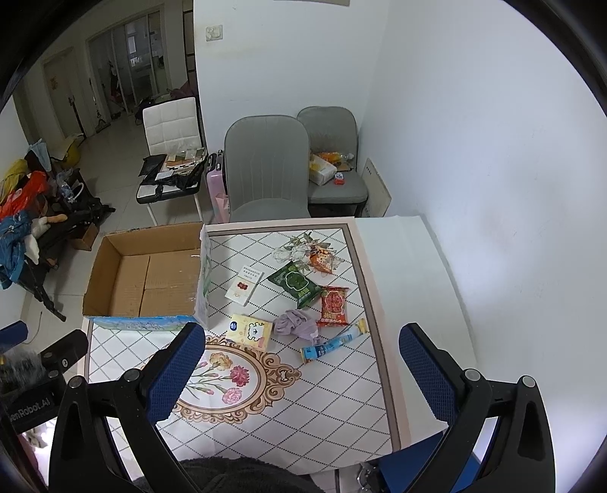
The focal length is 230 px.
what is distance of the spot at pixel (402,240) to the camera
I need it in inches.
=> That's 28.4 in.
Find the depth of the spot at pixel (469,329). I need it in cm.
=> 56.6 cm.
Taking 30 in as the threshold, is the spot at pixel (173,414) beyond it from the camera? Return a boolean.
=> false
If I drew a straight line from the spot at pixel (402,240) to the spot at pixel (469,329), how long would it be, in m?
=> roughly 0.378 m
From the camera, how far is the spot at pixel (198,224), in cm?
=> I'd say 56.1 cm.
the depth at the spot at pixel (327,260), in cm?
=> Roughly 61.4 cm.
